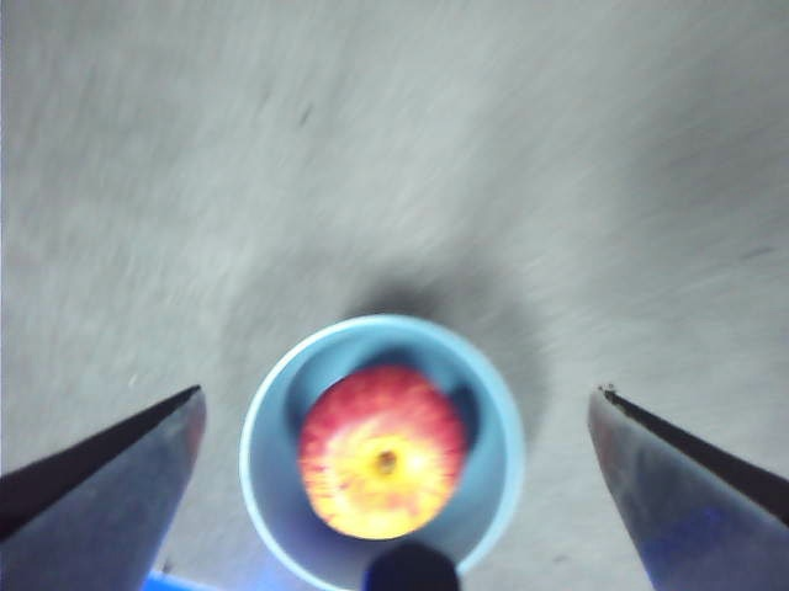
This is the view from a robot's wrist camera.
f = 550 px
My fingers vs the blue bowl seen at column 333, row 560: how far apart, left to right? Estimate: 3.1 centimeters to the left.
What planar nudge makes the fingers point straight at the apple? I'd say 0.9 centimeters to the left and 7.0 centimeters down.
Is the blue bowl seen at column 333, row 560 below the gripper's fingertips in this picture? Yes.
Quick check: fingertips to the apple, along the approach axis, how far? Close to 7.9 centimeters.
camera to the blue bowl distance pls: 24.7 centimeters, roughly.
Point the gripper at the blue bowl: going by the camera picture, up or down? It has to go down to point at the blue bowl.
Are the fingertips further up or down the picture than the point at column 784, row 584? The fingertips are further up in the picture.
